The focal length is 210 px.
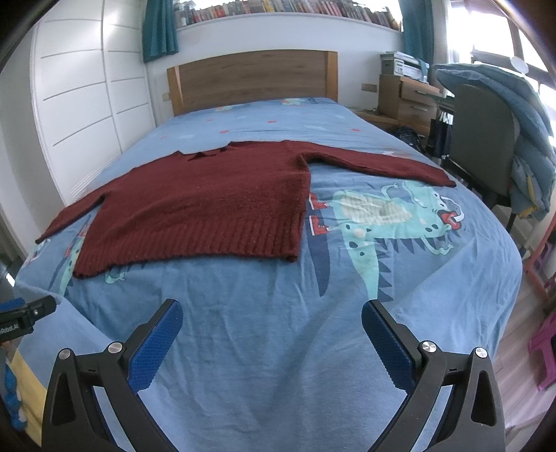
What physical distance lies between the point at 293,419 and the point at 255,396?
0.037 metres

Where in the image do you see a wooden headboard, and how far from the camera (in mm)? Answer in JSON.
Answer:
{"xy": [253, 78], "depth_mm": 1442}

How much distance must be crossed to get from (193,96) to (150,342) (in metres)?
2.030

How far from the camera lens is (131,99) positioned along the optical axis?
3.841 ft

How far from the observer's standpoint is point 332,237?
0.273 meters

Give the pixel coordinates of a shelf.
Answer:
(288, 8)

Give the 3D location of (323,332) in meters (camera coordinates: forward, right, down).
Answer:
(0.178, 0.044, 0.087)

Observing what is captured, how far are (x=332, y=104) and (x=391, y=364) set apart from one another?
5.489 feet

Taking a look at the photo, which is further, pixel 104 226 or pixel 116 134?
pixel 116 134

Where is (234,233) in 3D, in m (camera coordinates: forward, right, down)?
(0.285, -0.054, -0.006)

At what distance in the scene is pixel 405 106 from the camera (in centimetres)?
129.6

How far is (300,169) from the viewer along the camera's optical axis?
407mm

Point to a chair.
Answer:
(487,138)

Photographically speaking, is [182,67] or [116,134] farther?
[182,67]

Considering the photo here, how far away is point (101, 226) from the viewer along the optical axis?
0.316 meters

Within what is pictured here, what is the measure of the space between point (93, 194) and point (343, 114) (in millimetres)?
1205

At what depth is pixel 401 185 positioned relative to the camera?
36.9 cm

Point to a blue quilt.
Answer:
[521,121]

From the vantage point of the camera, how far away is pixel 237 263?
9.76 inches

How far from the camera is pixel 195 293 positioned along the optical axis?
0.711 feet

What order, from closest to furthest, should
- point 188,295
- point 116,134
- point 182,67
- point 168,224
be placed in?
point 188,295 → point 168,224 → point 116,134 → point 182,67
